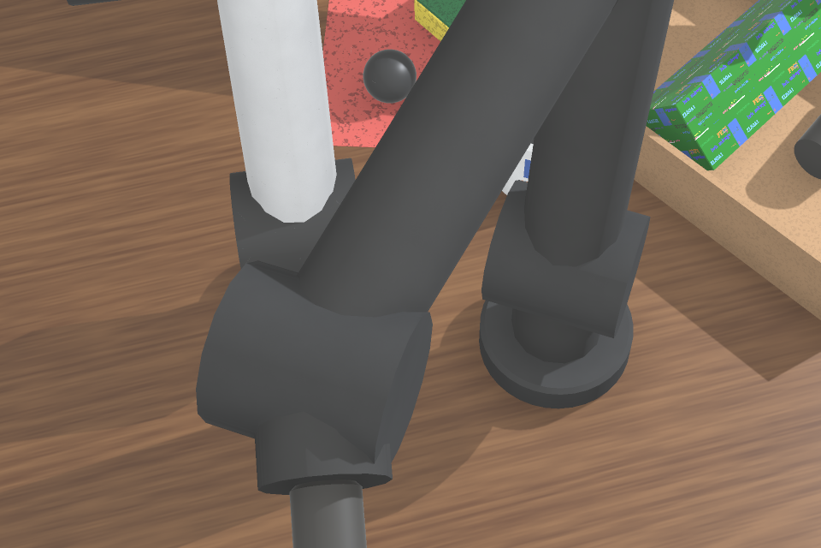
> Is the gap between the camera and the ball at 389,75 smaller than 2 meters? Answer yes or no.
yes
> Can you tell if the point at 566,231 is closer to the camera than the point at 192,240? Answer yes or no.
yes
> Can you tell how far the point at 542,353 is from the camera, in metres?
1.26
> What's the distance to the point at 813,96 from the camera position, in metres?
1.45
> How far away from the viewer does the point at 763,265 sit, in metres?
1.33
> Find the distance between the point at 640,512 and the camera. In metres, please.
1.23
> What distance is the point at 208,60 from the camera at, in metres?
1.49
